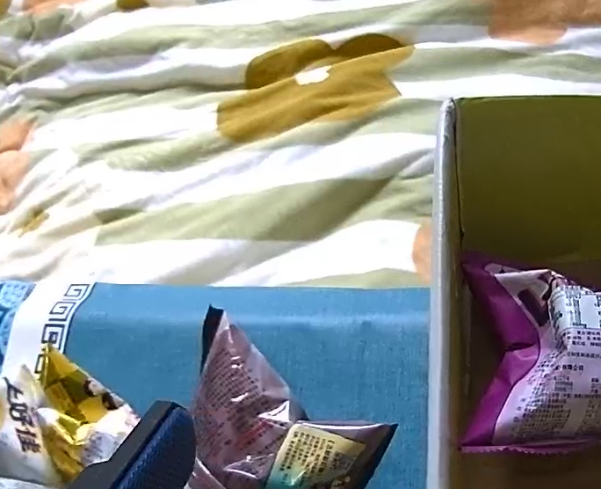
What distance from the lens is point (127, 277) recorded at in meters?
0.639

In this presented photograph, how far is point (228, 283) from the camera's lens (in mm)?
603

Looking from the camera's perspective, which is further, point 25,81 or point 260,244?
point 25,81

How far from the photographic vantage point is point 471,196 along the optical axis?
0.304 metres

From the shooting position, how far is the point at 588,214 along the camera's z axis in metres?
0.302

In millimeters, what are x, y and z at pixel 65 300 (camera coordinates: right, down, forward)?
(-200, 44, 425)

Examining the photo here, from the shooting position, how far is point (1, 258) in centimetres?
73.8

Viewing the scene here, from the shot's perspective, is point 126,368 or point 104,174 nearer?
point 126,368

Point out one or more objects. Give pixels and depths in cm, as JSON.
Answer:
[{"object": "blue tabletop", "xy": [374, 337], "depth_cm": 34.5}, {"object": "flowered bed", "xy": [253, 91], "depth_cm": 79.6}, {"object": "white-and-yellow packet", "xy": [5, 425], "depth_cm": 30.5}, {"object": "dark maroon packet", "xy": [270, 451], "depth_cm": 24.1}]

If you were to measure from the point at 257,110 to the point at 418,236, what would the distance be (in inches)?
12.64

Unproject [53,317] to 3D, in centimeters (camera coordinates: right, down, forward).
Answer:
(-20.5, 5.6, 40.9)

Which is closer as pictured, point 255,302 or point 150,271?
point 255,302

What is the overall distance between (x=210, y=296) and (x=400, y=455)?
189 millimetres

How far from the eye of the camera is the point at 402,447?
0.980ft

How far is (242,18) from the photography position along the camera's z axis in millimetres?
897

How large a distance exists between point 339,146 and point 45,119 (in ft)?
1.946

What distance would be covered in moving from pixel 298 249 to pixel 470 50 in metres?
0.414

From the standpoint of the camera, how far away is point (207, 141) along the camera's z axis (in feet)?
2.480
